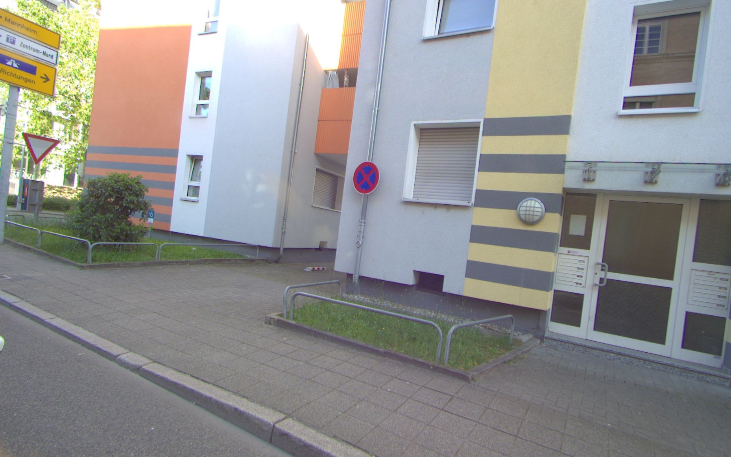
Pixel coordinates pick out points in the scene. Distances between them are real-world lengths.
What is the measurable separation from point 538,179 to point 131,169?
14.7m

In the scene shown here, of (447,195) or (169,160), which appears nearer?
(447,195)

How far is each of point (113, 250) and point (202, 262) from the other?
1997mm

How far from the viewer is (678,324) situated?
5.22 meters

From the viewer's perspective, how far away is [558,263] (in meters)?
6.01

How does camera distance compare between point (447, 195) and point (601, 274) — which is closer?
point (601, 274)

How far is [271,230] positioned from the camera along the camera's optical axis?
1194 cm

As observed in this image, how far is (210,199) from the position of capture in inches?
515

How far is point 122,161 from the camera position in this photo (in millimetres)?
15194

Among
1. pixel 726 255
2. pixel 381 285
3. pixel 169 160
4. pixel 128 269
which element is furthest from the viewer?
pixel 169 160

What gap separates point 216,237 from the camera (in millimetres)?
12900

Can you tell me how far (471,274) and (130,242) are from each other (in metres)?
8.25

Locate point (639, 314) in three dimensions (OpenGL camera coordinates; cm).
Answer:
(390, -118, -545)

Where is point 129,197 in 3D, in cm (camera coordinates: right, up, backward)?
(-555, 70, -919)

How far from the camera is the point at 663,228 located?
22.2 feet

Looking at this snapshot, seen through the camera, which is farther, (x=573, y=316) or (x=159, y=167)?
(x=159, y=167)

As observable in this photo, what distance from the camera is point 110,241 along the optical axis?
9.11m

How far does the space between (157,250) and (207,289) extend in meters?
2.81

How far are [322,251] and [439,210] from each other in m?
8.85

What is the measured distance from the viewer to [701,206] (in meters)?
5.16

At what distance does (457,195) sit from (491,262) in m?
1.30

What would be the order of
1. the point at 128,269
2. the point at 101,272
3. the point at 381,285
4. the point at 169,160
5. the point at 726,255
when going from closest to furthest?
the point at 726,255 < the point at 381,285 < the point at 101,272 < the point at 128,269 < the point at 169,160

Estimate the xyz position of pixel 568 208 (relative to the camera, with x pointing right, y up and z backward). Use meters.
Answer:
(3.15, 0.29, -6.01)
